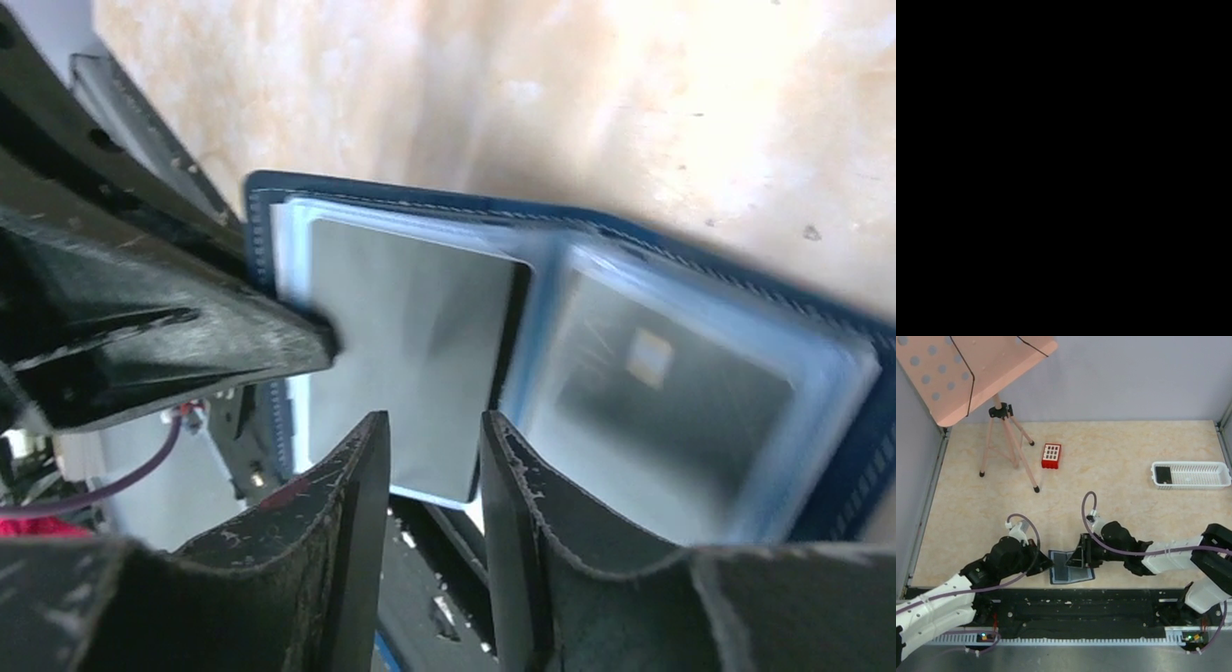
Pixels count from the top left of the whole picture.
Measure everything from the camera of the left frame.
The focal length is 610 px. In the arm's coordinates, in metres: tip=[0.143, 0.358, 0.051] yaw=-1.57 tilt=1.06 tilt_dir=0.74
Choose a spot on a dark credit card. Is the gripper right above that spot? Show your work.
Dark credit card: at (410, 337)
Spot straight below the gripper: (514, 404)
Error right in the picture ≈ -0.013 m
Error up in the picture ≈ 0.019 m
Picture right, in the arm's axes = (cos(yaw), sin(yaw)) = (cos(-1.57), sin(-1.57)) = (0.001, -1.000)
Picture up, in the arm's axes = (-sin(yaw), cos(yaw)) = (1.000, 0.001)
Move = error right * picture right + error up * picture up = -0.013 * (0.001, -1.000) + 0.019 * (1.000, 0.001) = (0.019, 0.013) m
New position = tip + move = (0.143, 0.358) + (0.019, 0.013) = (0.162, 0.371) m
Distance to move = sqrt(0.019^2 + 0.013^2) = 0.023 m
Lined up (within 0.02 m)? 0.023 >= 0.02, so no
